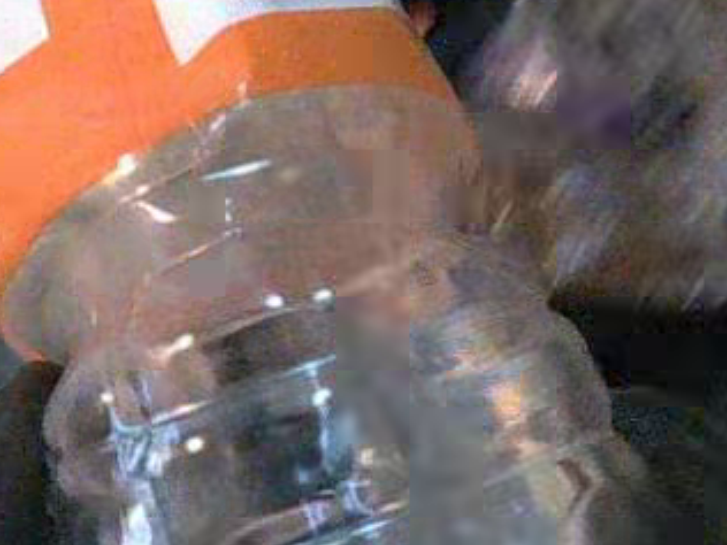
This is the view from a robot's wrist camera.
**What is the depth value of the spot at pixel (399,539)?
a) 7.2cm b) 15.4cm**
a

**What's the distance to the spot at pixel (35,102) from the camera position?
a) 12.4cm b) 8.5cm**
b

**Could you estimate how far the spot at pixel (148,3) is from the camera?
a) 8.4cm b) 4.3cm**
a

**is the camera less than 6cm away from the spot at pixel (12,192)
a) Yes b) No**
b

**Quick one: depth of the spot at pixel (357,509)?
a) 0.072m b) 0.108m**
a

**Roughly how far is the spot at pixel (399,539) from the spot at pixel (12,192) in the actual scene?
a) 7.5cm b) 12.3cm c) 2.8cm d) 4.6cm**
d

